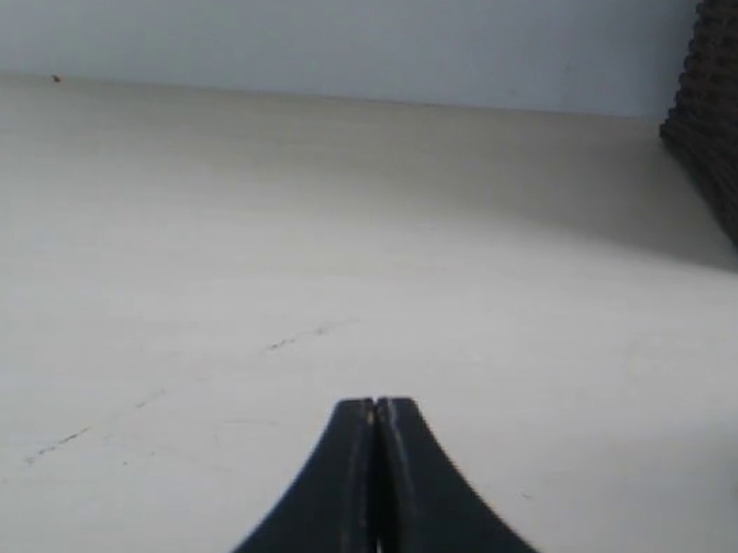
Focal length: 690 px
**So is pixel (76, 342) further from the camera than 60 cm, would you say?**
no

**Which object has the greater depth, pixel (325, 452) or pixel (21, 517)?**
pixel (21, 517)

**What's the distance to pixel (590, 31) from the camera position in centimeters? Just the number.**
63.1

**Which one's nearer, pixel (622, 245) or pixel (637, 524)?**
pixel (637, 524)

**If I'm looking through this camera, how far away is pixel (93, 277) in centimeters? Just the number.**
41.3

